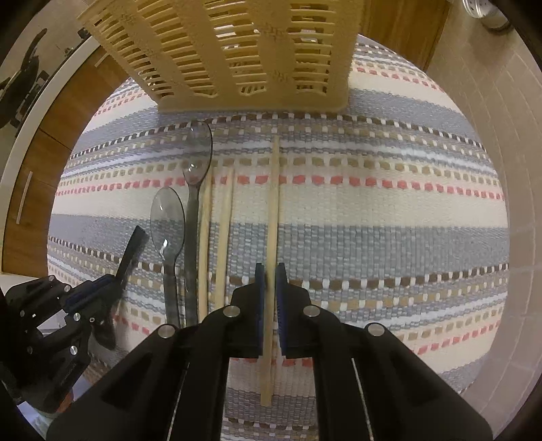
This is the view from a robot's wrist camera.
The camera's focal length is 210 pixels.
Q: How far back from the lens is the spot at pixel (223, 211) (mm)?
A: Around 141 mm.
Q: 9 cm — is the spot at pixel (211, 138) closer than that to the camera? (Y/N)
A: N
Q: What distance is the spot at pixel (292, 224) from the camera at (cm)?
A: Its depth is about 13.4 cm.
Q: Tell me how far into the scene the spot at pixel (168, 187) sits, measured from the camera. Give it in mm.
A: Maybe 152 mm.
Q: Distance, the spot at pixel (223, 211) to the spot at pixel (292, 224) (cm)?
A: Roughly 4.8 cm.
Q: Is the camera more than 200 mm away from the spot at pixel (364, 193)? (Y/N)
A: N
